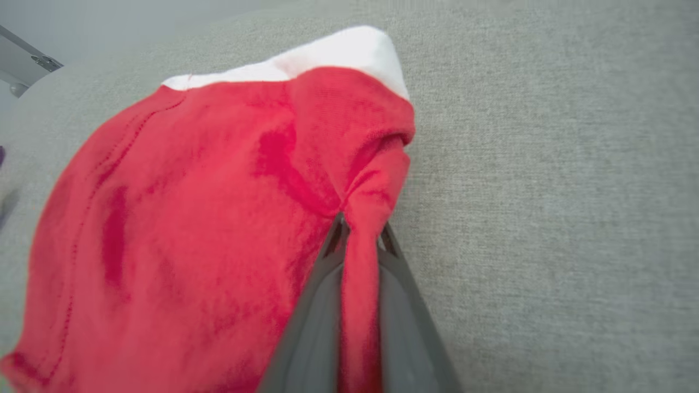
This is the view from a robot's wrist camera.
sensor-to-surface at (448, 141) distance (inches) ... 5.6
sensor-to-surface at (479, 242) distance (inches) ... 4.7
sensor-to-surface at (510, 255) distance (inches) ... 4.5
